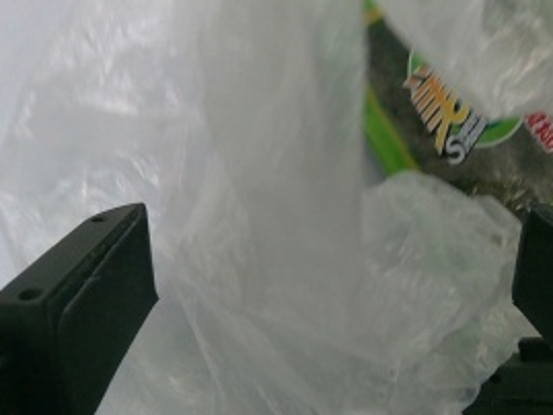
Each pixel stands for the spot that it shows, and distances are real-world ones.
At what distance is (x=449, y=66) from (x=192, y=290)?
0.10 m

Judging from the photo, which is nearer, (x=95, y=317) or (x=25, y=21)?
(x=95, y=317)

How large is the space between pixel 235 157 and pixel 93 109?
4.2cm

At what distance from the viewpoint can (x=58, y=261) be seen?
0.229 feet

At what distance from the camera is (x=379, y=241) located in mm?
142

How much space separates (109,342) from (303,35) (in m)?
0.10

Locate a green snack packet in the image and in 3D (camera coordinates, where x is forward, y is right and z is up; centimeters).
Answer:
[473, 146], at (15.1, 6.8, 2.1)

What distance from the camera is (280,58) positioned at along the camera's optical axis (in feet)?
0.44

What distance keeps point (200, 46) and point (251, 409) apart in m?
0.11

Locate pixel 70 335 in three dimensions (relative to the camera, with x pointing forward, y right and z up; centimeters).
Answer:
(6.4, -2.9, -1.8)

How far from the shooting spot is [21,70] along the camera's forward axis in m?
0.14

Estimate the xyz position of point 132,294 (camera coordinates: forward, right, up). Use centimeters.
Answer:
(8.6, -2.7, -1.7)

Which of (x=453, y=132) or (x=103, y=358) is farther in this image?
(x=453, y=132)

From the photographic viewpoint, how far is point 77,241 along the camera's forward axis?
7.6 cm

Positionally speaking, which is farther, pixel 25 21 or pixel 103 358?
pixel 25 21

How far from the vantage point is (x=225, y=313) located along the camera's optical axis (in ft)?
0.41

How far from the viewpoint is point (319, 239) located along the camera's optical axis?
13.6 centimetres

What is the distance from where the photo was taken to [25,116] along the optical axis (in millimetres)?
141
